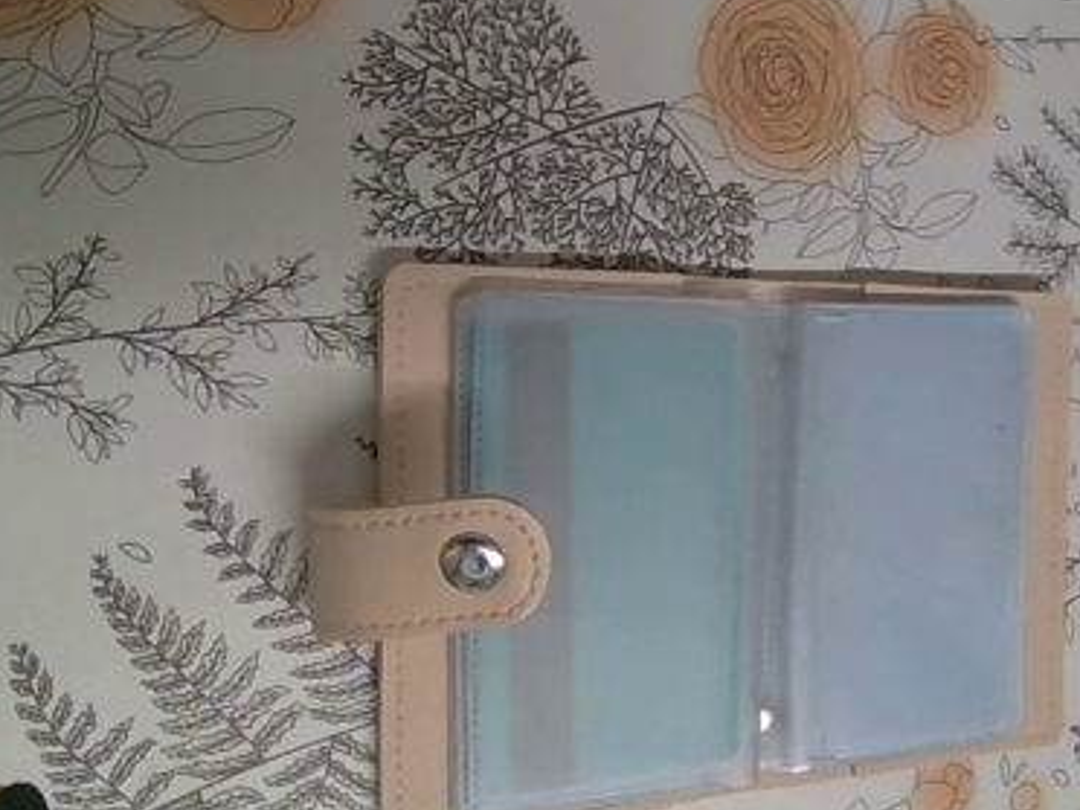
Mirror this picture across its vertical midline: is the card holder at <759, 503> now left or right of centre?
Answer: left
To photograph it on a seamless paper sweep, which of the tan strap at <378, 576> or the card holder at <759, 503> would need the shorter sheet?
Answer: the tan strap
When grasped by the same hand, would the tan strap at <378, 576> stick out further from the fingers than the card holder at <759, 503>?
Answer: no
